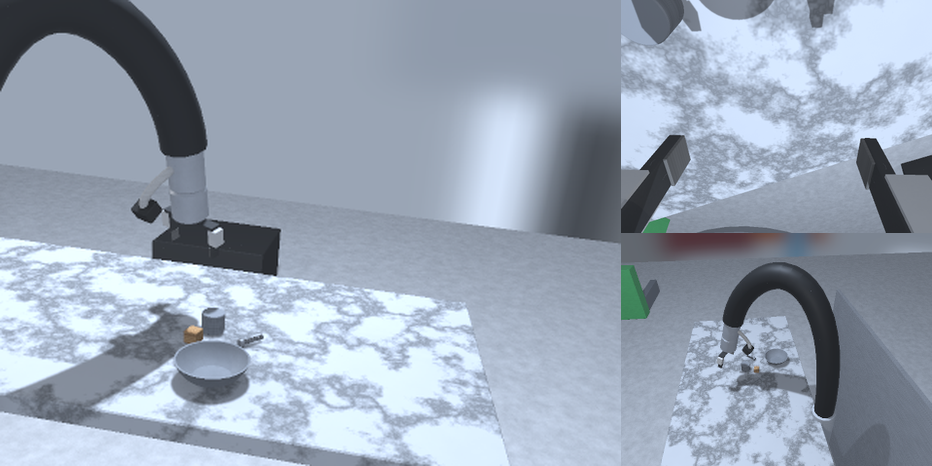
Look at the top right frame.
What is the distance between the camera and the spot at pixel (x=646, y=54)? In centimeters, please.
20.8 cm
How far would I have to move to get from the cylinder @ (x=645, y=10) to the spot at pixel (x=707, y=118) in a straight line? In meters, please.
0.135 m
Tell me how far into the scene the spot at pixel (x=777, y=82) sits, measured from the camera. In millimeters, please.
229 mm
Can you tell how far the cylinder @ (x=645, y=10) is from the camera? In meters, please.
0.149 m
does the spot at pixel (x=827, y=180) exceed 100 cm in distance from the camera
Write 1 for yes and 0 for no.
1
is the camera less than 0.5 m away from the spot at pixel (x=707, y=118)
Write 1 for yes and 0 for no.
1
